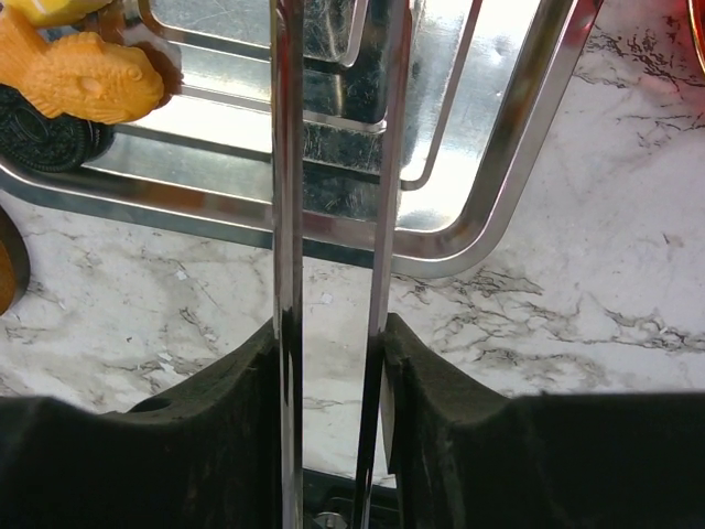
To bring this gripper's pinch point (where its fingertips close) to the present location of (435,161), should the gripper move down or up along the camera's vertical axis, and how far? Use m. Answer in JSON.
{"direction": "up", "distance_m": 0.067}

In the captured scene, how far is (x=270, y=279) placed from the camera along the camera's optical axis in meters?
0.241

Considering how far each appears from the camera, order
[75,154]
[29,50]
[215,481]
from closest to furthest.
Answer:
[215,481] < [29,50] < [75,154]

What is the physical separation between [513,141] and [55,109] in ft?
0.623

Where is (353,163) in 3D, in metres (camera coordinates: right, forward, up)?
(-0.001, 0.203, 0.048)

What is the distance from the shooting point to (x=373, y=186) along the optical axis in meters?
0.209

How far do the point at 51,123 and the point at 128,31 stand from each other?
0.052 m

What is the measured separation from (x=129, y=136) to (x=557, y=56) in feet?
0.623

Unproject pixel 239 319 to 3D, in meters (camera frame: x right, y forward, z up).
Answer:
(-0.068, 0.257, -0.031)

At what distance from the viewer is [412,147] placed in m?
0.198

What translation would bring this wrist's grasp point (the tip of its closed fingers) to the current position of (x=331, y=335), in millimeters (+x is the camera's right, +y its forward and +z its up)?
(-7, 111, -23)

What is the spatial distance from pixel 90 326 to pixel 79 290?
0.092 ft

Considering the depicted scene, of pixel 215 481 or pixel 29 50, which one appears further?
pixel 29 50

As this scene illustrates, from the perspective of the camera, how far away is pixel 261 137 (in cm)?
19.9

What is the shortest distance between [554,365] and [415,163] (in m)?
0.157

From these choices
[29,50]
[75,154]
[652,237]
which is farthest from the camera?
[652,237]

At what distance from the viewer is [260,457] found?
9.2cm

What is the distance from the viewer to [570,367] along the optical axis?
265mm

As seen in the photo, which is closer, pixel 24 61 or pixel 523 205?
pixel 24 61

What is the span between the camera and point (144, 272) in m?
0.243

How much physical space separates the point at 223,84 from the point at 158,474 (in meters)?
0.175

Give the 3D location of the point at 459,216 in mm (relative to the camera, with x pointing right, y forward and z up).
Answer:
(52, 214, 25)

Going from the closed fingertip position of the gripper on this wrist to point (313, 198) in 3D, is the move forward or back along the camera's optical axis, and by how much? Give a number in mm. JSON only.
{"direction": "forward", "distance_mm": 64}

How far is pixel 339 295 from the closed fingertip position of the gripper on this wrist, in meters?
0.096

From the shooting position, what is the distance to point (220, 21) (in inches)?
6.86

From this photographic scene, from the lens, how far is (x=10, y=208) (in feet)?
0.738

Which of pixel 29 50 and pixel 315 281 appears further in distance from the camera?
pixel 315 281
